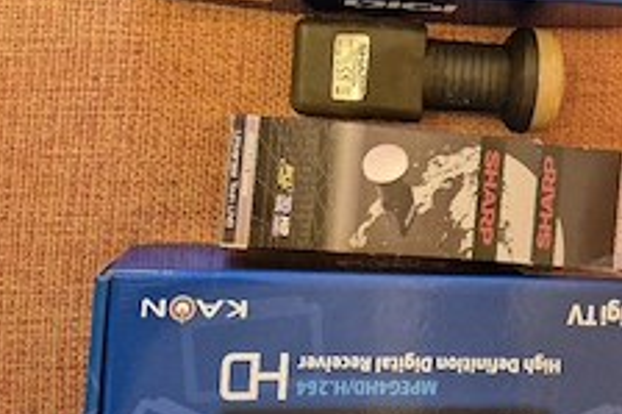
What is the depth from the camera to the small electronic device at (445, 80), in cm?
42.3
